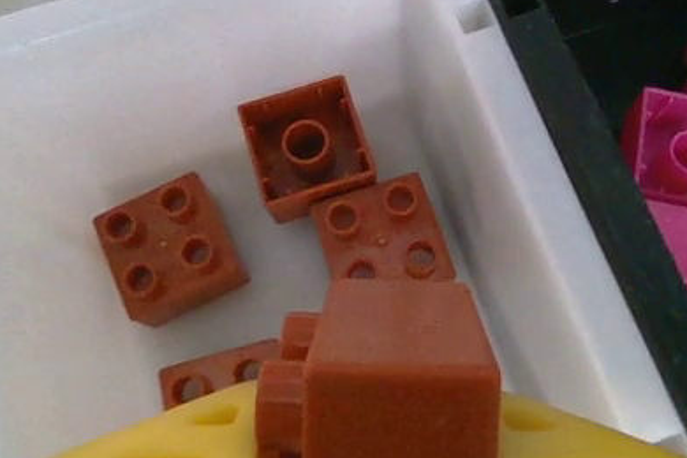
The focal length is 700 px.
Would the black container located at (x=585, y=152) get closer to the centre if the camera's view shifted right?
Yes.
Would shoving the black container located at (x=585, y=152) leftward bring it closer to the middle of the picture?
Yes.
